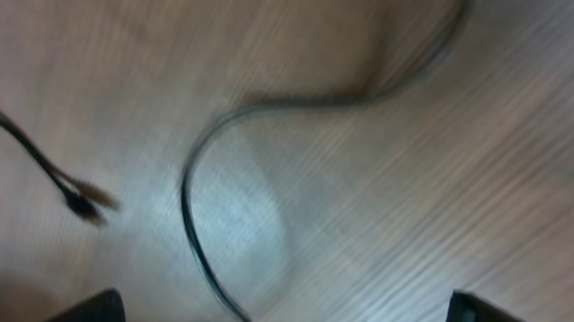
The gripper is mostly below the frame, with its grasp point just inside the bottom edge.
how far the small plug from gripper fingers
about 14.6 cm
